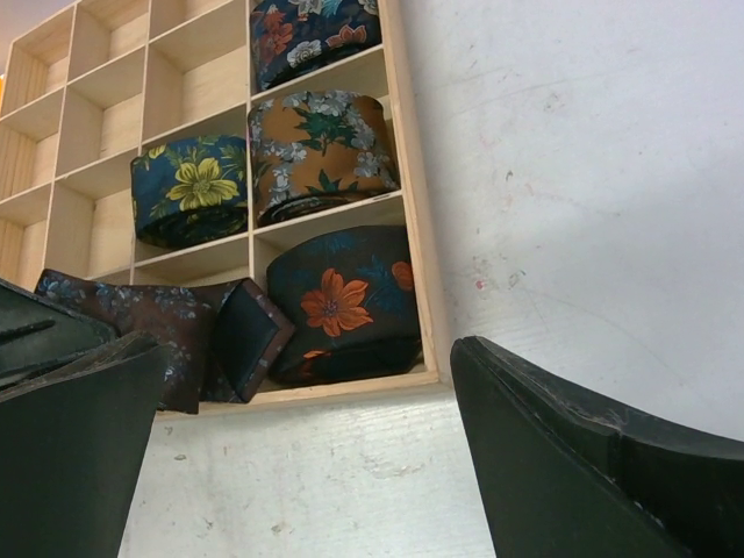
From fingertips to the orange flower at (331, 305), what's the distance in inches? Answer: 5.2
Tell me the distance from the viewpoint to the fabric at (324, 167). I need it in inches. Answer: 12.5
